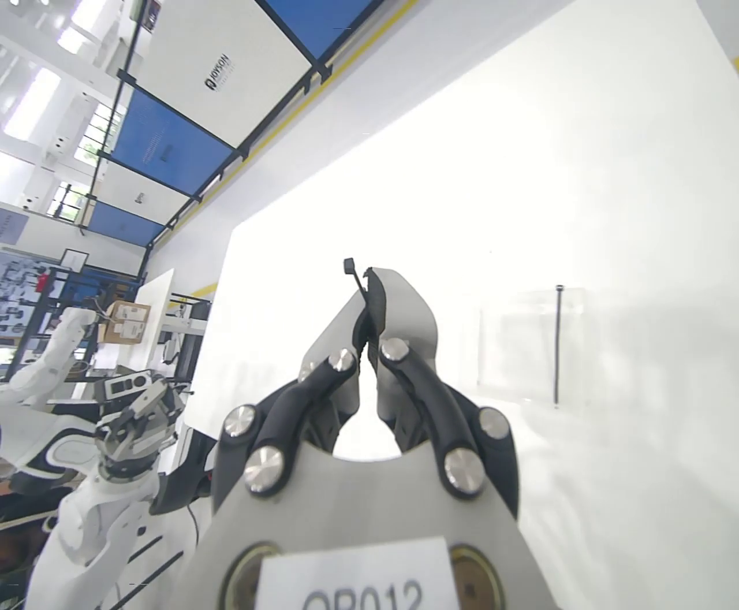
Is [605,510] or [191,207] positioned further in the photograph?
[191,207]

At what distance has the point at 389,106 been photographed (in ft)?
5.131

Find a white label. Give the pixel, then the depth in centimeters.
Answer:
(353,577), 4.4 centimeters

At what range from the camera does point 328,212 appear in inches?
20.97

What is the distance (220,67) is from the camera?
1927 millimetres

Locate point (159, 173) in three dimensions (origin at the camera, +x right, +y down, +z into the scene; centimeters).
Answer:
(-241.7, -124.0, 280.1)

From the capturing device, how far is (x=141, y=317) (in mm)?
1555

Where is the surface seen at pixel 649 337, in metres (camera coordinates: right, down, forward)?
(0.206, 0.038, 0.198)

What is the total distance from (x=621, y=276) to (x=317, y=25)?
2.491 metres

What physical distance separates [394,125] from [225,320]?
0.618 metres

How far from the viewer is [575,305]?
0.232 m

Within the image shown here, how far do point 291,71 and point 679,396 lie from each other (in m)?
2.703

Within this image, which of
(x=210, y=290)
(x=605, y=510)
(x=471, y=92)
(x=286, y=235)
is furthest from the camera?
(x=210, y=290)

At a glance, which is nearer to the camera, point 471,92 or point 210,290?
point 471,92

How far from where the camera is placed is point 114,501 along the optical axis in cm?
37.5

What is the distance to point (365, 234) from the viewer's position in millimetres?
443

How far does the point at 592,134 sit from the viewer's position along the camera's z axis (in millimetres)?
259

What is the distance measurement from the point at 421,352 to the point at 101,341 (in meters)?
2.038
